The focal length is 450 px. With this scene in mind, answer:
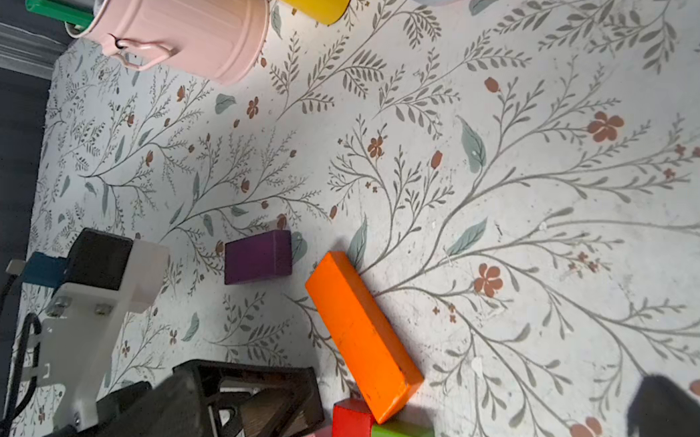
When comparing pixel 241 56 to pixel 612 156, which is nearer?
pixel 612 156

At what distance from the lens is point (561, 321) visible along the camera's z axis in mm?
202

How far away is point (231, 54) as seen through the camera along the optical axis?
374mm

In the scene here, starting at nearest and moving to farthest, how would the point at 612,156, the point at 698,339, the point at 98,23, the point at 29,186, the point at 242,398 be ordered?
1. the point at 698,339
2. the point at 612,156
3. the point at 242,398
4. the point at 98,23
5. the point at 29,186

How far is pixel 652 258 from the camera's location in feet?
0.575

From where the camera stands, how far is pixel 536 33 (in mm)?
214

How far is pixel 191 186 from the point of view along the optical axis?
43.7 centimetres

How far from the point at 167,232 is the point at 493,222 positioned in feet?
1.091

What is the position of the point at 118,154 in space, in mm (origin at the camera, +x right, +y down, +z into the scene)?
(-255, -73, 553)

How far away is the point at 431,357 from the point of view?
0.250 metres

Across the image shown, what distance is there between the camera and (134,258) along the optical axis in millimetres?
267

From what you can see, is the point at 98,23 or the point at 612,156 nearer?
the point at 612,156

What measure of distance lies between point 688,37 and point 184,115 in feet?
1.396

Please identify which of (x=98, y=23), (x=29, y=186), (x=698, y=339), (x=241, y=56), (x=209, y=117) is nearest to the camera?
(x=698, y=339)

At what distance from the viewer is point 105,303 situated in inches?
10.32

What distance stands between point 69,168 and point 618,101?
66.9 centimetres

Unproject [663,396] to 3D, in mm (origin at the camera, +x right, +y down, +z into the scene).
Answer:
(61, 32, 84)

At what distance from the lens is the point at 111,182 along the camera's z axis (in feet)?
1.824

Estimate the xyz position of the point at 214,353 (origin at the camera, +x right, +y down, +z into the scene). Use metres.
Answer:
(-0.100, 0.093, 0.388)

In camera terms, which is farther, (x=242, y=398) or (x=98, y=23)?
(x=98, y=23)

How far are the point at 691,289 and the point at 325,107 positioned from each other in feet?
0.798

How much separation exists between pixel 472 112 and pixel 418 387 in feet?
0.465

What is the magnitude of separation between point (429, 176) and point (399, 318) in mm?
77
